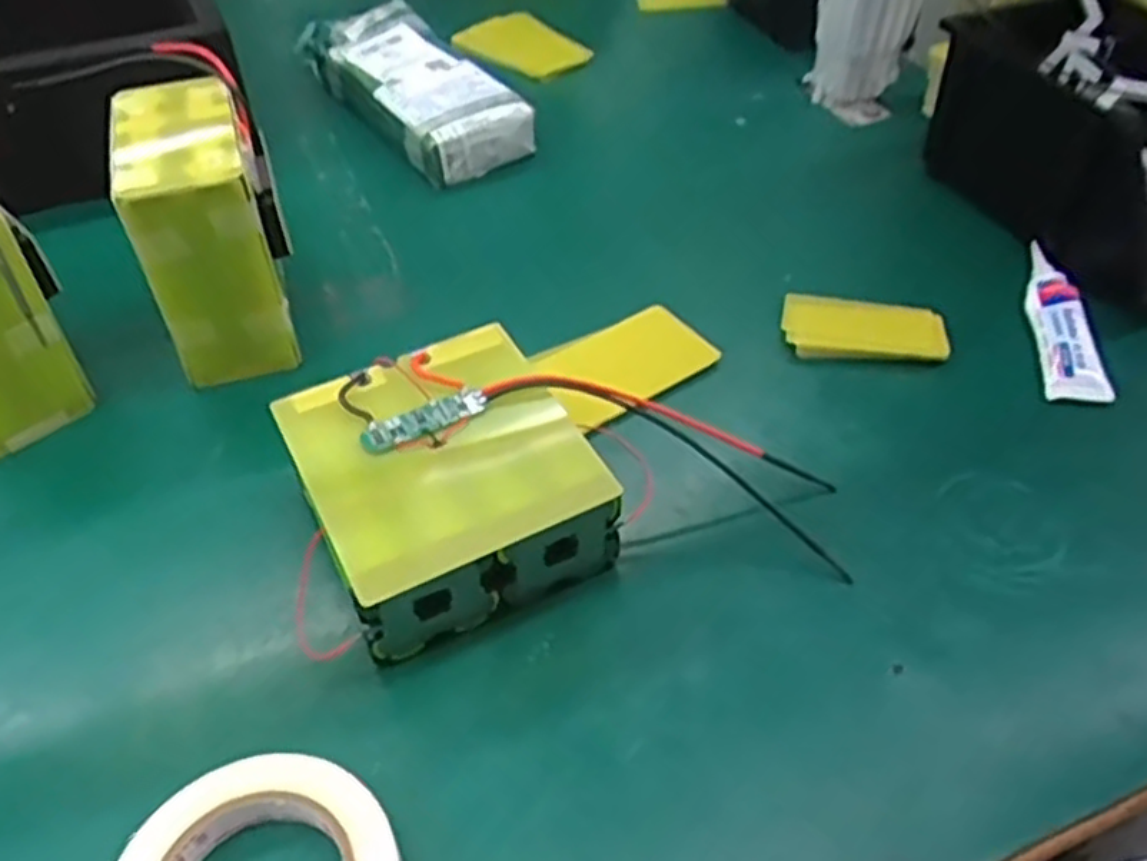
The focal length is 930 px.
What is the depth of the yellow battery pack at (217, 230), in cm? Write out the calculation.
Endpoints: (163, 82), (233, 382)
Real span ≈ 20.6 cm
Apparent span = √((233 − 163)² + (382 − 82)²) = 308 px
Depth = focal length × real span ÷ apparent span = 930 × 20.6 ÷ 308 = 62.2 cm
